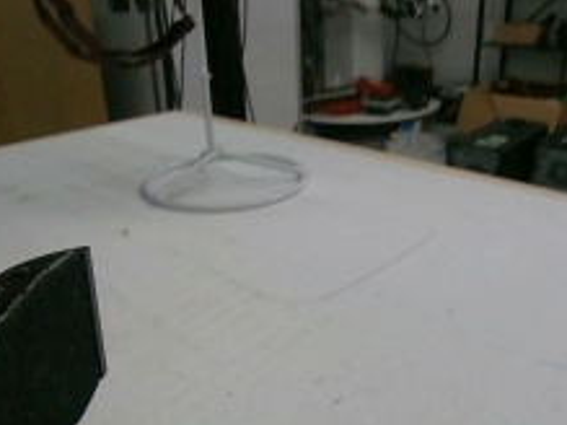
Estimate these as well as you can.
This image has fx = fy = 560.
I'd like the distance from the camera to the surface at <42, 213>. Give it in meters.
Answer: about 0.433 m
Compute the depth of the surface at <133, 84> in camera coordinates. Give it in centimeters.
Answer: about 218.2 cm
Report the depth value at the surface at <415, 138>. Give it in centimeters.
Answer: about 287.0 cm
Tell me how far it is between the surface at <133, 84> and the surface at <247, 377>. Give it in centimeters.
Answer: about 209.2 cm
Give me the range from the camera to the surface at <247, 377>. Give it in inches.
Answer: about 9.5 in
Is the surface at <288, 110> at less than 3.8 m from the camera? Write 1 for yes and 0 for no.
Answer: 1
